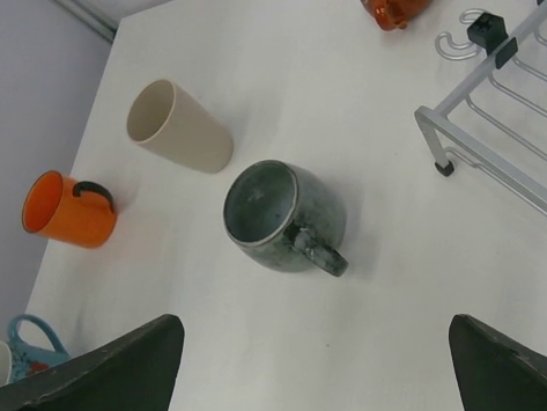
> For the beige tumbler to have a smaller x coordinate than the breakable grey mug, which way must the x-axis increase across the image: left or right?
A. left B. right
B
> From the camera's angle, does the beige tumbler head right if it's pushed away from the breakable grey mug?
A. yes B. no
B
> With equal real widths, which would appear narrower in the image: the orange cup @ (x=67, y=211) or the breakable grey mug?
A. the breakable grey mug B. the orange cup
B
> If the photo were read like a map with north at the top, which of the orange cup or the beige tumbler would be further south?
A. the beige tumbler B. the orange cup
B
> To centre the orange cup in the next shot, should the wrist yaw left or right?
A. left B. right
A
> Would the horizontal pixel coordinate of the centre be larger than that of the orange cup?
A. no B. yes
B
